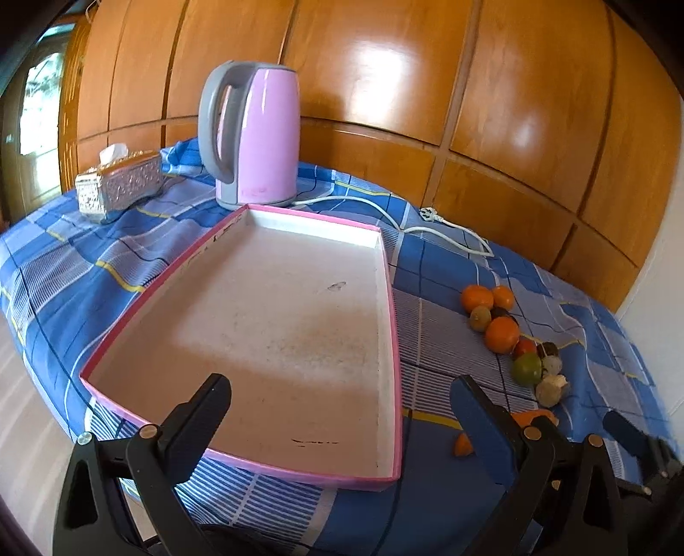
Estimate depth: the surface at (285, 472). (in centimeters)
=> 9.5
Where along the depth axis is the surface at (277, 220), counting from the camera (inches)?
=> 13.4
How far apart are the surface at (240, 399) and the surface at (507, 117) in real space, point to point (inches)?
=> 25.6
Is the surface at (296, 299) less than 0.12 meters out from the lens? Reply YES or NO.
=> NO
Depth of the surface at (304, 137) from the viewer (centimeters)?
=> 51.2
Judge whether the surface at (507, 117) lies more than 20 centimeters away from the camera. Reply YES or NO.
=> YES
